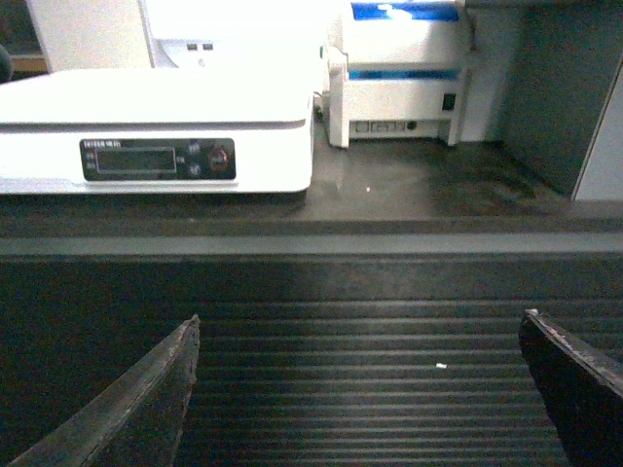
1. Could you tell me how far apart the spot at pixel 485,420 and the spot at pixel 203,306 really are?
14 inches
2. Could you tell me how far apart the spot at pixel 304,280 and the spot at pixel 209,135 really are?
6 inches
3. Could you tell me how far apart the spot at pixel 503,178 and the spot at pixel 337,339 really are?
10 inches
